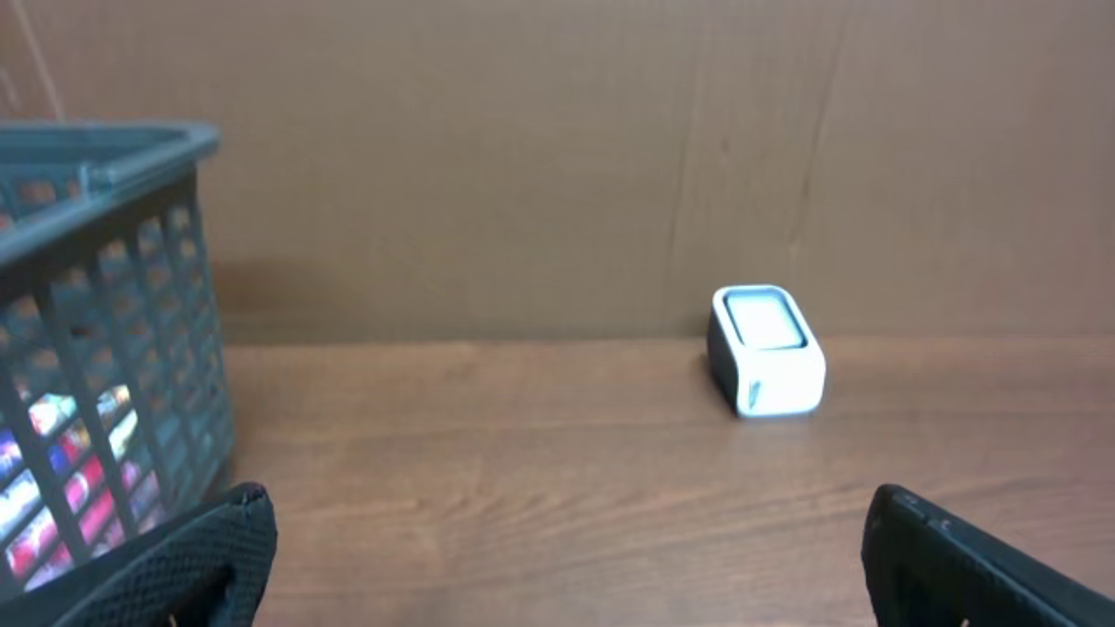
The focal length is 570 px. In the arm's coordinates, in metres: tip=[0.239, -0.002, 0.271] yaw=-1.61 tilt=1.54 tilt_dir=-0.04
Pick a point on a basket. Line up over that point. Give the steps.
Basket: pixel (114, 391)
Where the gripper would land: below the image
Gap right in the image ≈ -0.234 m
Gap up in the image ≈ 0.179 m
Image right, in the arm's axes = (cos(yaw), sin(yaw)) = (cos(-1.61), sin(-1.61)) = (-0.039, -0.999)
Image up, in the arm's axes = (-sin(yaw), cos(yaw)) = (0.999, -0.039)
Move = gap right · image right + gap up · image up = -0.234 · (-0.039, -0.999) + 0.179 · (0.999, -0.039) = (0.188, 0.227) m
Target = tip + move = (0.239, -0.002) + (0.188, 0.227) = (0.427, 0.225) m
Distance to move = √(0.188² + 0.227²) = 0.295 m
Already lined up (within 0.02 m)? 0.295 ≥ 0.02, so no
